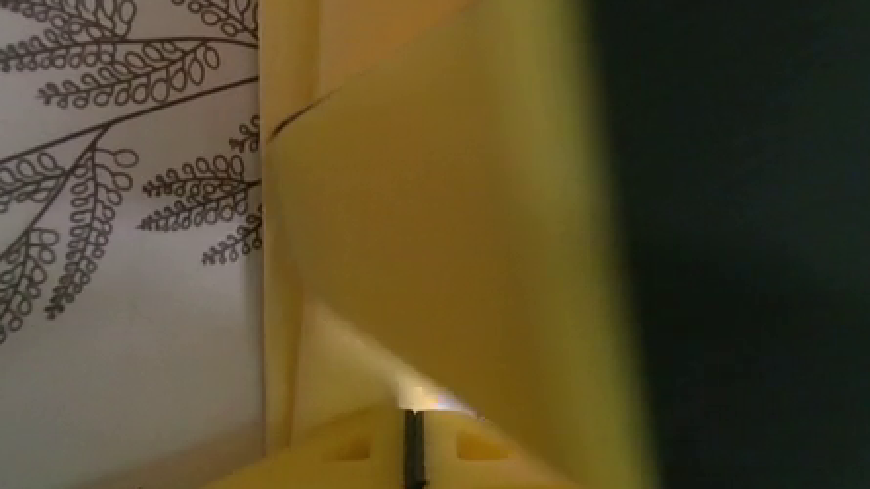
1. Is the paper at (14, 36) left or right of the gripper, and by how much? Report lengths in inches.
1.5 to the left
